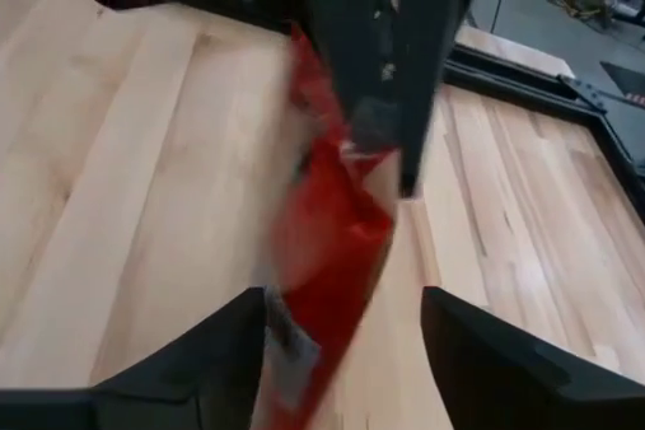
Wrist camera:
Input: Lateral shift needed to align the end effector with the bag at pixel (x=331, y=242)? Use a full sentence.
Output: Measured left/right from the fingertips, the bag at pixel (x=331, y=242) sits 0.3 in left.
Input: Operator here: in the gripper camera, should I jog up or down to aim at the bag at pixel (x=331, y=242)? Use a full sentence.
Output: To line up on the bag at pixel (x=331, y=242), the camera view shows the gripper should go up.
